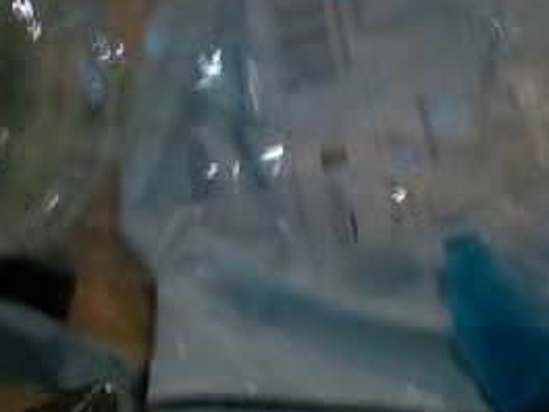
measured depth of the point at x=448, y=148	0.14 m.
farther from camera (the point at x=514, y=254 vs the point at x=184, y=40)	The point at x=184, y=40.
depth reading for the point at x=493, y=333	0.12 m.
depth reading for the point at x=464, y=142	0.14 m.
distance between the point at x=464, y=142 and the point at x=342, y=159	0.02 m.
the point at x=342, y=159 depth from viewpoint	0.15 m.
